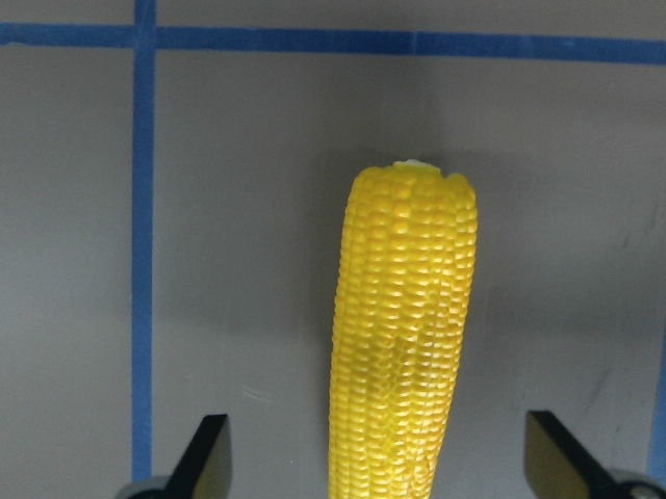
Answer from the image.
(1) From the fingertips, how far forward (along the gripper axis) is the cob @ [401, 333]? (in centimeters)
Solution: 1.4
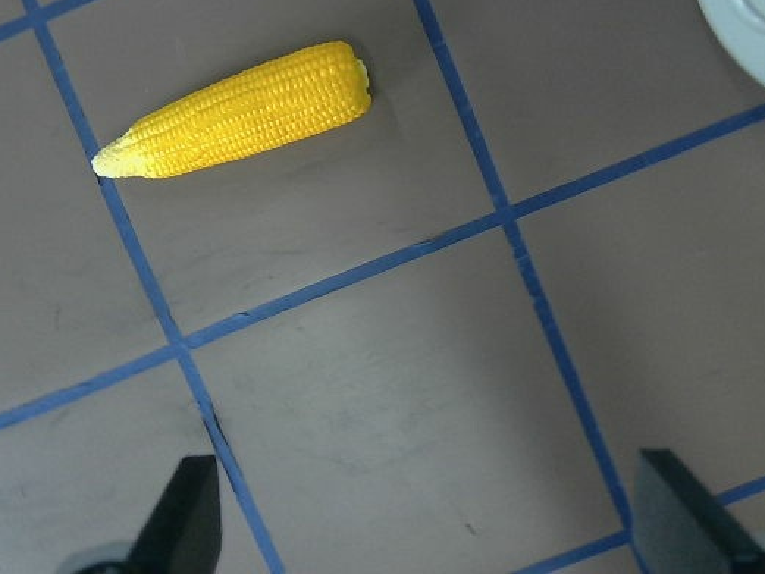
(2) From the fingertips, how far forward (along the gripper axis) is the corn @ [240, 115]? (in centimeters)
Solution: 26.0
